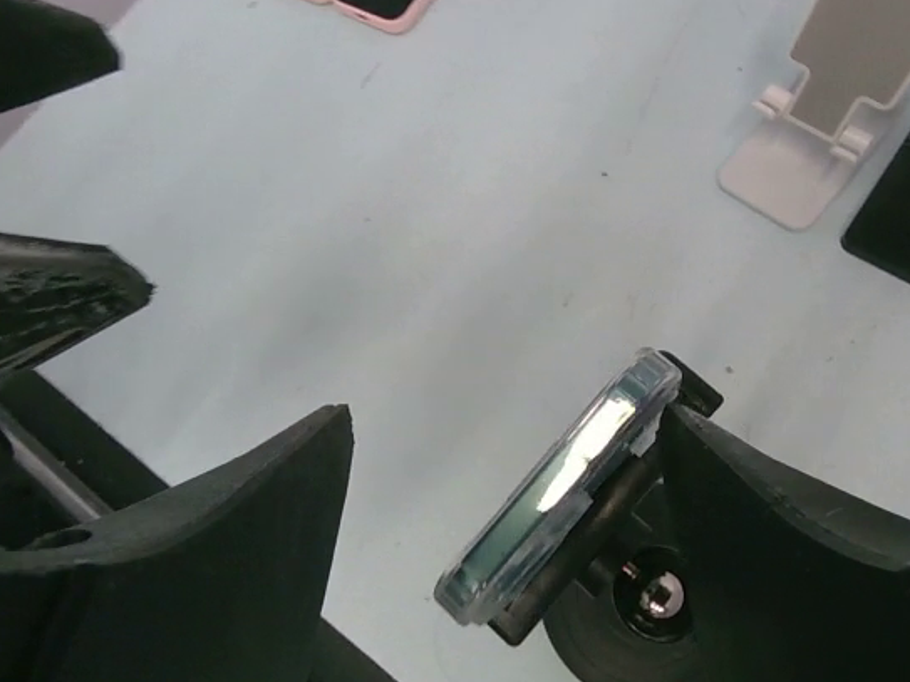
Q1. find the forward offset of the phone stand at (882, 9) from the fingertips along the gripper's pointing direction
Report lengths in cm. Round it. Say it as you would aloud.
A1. Twenty-five centimetres

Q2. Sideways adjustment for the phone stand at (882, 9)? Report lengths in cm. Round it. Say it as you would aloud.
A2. Right by nineteen centimetres

